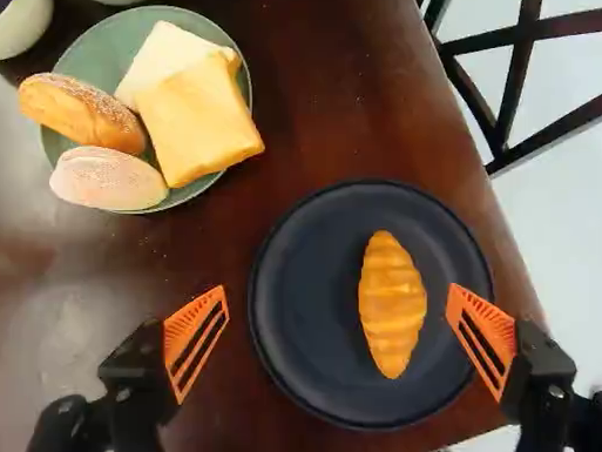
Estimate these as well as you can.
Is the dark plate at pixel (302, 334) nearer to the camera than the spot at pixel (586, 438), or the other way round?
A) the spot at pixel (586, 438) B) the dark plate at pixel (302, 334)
A)

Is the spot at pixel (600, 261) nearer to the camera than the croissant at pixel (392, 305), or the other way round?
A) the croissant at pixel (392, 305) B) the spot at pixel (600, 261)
A)

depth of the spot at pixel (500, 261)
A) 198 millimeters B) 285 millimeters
B)

